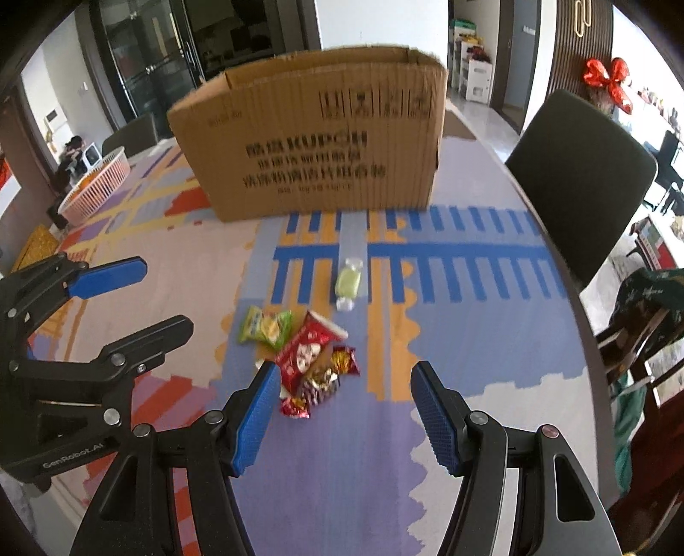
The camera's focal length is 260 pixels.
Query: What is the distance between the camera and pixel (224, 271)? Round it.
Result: Roughly 0.24m.
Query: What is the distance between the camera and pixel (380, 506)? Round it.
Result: Roughly 0.13m.
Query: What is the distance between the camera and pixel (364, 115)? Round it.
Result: Roughly 0.16m.
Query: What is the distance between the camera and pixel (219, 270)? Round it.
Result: Roughly 0.24m.
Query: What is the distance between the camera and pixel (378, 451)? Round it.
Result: Roughly 0.15m.
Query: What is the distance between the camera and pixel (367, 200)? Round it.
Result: Roughly 0.24m.
